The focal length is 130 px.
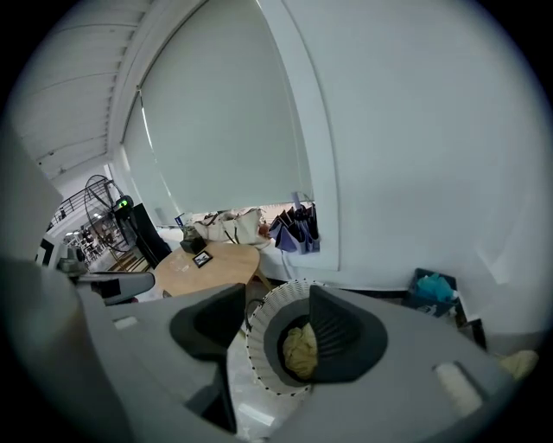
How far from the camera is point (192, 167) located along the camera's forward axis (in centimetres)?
98.8

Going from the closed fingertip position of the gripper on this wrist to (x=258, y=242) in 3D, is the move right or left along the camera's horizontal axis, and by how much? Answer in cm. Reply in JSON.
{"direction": "left", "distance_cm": 11.3}

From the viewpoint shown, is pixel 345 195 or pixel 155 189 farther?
pixel 155 189

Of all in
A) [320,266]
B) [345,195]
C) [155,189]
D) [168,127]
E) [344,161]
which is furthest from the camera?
[155,189]

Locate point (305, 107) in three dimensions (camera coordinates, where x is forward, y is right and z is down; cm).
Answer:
(37.0, 10.0, -39.7)

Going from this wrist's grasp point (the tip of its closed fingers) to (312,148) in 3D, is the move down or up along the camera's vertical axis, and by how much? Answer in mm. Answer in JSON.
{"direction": "up", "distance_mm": 320}

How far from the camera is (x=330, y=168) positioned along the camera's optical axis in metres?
0.449

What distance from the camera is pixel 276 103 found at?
526mm

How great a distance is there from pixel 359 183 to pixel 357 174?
38mm

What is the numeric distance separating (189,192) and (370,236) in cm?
150.9

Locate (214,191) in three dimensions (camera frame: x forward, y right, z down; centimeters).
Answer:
(101.7, -51.5, -24.4)

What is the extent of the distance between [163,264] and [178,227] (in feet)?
3.580

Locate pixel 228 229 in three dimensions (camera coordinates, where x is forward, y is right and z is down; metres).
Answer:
(0.876, -0.333, 0.060)

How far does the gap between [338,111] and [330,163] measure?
0.628ft

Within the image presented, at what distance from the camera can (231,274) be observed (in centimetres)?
63.1

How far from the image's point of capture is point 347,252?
61.3 centimetres

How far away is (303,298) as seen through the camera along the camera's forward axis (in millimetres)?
605

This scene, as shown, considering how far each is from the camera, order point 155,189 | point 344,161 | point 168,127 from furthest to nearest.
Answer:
point 155,189, point 168,127, point 344,161

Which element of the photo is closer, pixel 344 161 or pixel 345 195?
pixel 344 161

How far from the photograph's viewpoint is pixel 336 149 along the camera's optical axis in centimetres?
41.7

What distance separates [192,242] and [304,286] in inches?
32.71

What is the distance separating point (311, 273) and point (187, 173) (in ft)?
4.420

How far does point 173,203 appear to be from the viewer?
144.9 centimetres

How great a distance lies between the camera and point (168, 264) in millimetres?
862

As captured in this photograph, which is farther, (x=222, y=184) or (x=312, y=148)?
(x=222, y=184)

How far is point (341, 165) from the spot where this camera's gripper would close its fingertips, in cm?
48.9

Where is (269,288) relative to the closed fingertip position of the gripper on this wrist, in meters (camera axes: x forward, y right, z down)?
(0.800, -0.049, 0.445)
